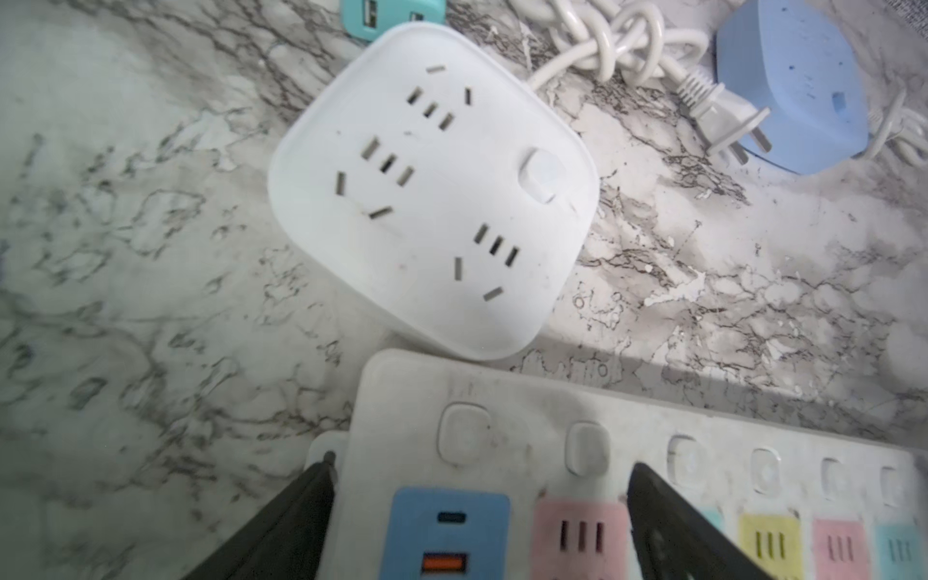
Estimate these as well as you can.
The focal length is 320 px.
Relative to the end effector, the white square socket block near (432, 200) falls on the left.
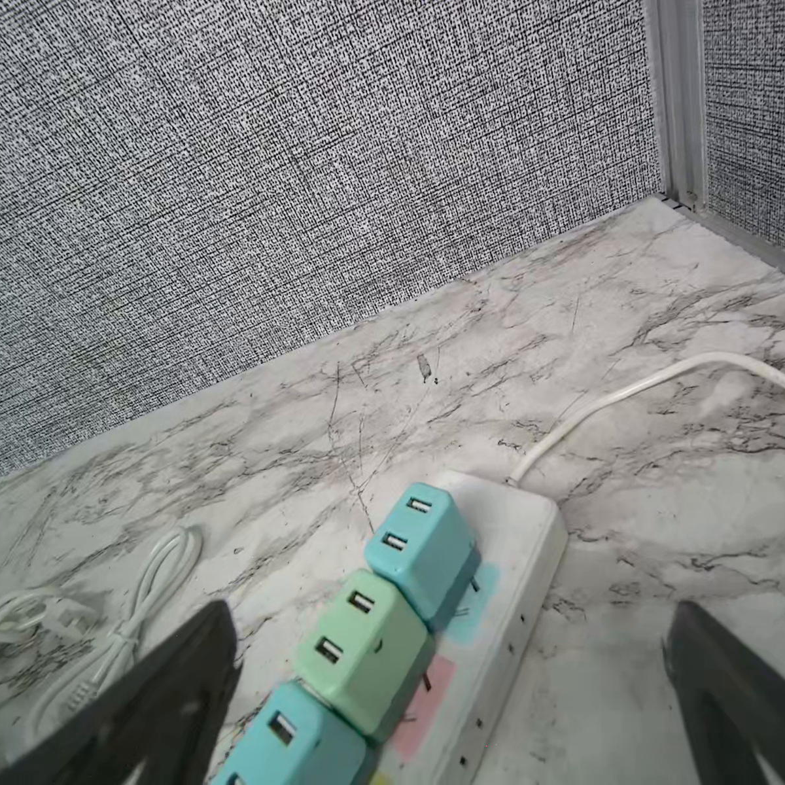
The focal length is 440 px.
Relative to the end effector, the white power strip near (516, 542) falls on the right.
